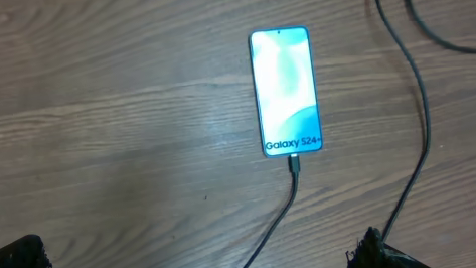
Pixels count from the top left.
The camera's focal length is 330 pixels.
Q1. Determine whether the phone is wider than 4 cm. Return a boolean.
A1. true

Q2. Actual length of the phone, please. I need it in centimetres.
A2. Roughly 15.8 cm at its longest.

